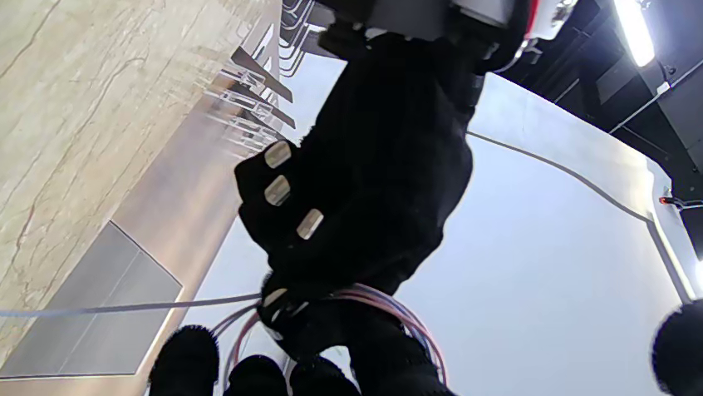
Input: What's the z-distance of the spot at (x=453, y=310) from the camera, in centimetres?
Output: Somewhere near 79.2 centimetres.
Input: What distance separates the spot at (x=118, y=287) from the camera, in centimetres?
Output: Depth: 53.8 centimetres.
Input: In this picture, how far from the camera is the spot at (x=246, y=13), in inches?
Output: I'd say 29.8 inches.
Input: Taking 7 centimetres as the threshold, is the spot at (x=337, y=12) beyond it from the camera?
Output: Yes.
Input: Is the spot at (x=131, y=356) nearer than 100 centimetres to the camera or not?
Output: Yes.
